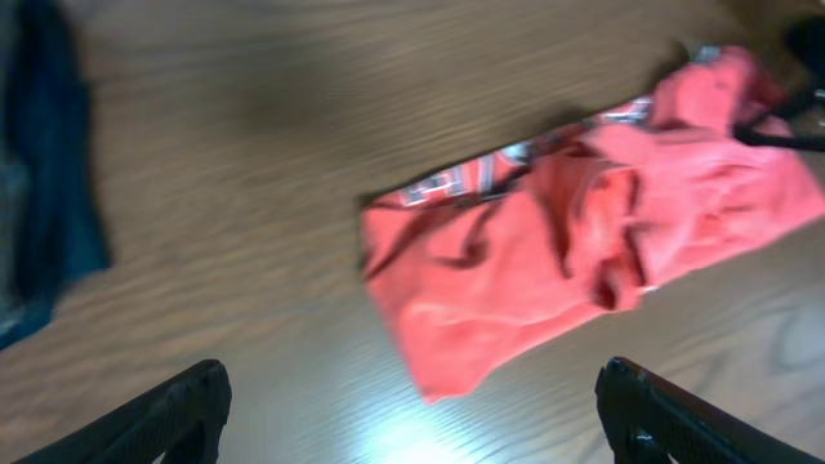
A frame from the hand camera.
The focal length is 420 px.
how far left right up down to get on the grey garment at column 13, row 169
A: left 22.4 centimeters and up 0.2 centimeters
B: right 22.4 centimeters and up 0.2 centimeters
A: left 22.4 centimeters and up 0.2 centimeters
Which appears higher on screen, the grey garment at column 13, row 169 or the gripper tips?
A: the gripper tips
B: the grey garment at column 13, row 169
B: the grey garment at column 13, row 169
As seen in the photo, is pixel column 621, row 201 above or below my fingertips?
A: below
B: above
B: above
